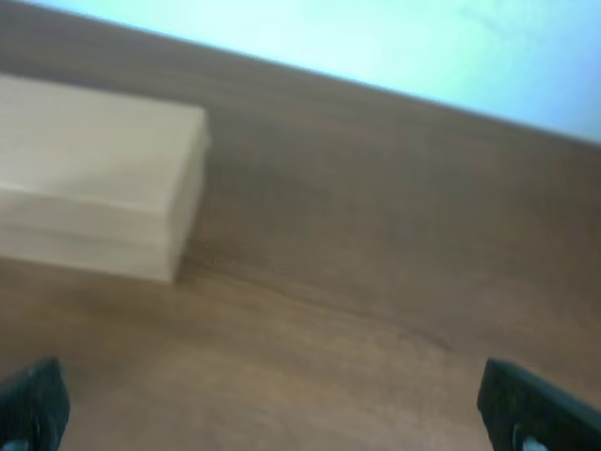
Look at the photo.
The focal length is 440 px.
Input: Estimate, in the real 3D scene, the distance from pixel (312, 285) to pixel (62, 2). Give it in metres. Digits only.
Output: 0.633
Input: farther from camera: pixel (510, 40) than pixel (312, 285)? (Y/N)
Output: Y.
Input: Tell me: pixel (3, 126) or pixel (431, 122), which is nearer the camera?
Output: pixel (3, 126)
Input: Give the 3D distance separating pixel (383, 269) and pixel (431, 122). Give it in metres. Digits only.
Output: 0.295
